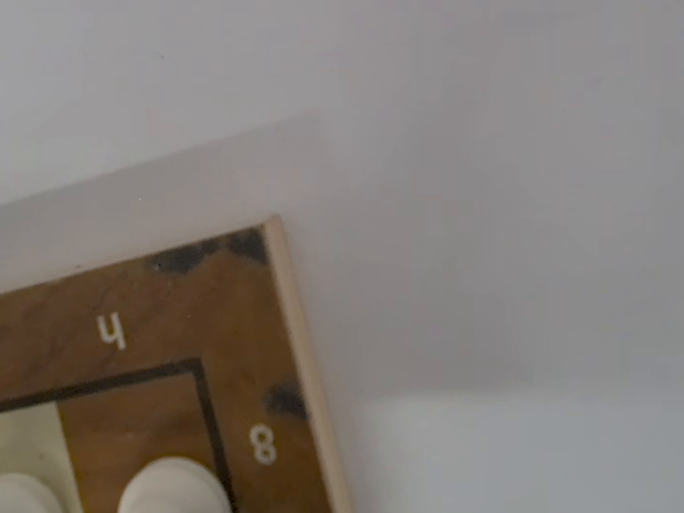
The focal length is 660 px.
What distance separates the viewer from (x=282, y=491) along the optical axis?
0.345ft

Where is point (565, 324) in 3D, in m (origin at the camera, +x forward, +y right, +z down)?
(0.113, 0.035, 0.010)

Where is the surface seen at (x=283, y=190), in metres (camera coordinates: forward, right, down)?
(0.113, -0.011, -0.011)

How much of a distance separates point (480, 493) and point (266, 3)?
0.086 metres

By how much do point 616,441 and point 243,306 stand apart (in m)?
0.064

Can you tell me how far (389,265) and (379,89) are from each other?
2.8 cm

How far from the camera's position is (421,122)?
0.110m

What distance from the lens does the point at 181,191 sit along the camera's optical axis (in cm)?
11.5

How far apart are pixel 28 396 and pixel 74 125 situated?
0.045 m

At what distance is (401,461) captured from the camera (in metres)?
0.119

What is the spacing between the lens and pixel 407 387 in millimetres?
116

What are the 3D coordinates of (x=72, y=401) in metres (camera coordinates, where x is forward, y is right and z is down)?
(0.107, -0.045, 0.022)

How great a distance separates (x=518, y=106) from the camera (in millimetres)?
108

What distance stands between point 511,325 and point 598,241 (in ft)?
0.061

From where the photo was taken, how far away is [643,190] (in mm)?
109

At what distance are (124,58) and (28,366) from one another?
5.3 cm

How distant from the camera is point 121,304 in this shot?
0.340 ft

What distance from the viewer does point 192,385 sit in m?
0.104
